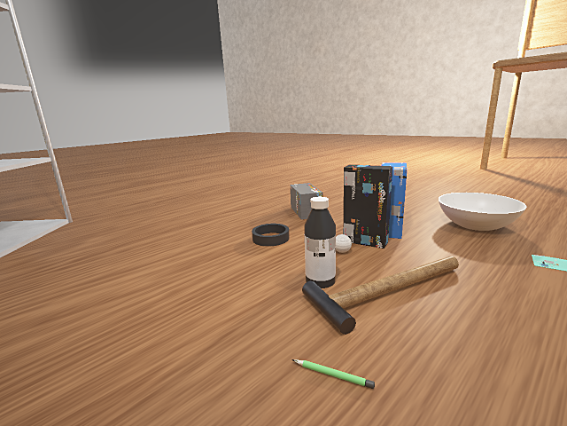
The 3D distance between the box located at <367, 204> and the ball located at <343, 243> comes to 0.102 meters.
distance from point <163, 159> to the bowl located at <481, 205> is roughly 2.110 meters
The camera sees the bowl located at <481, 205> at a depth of 0.842 meters.
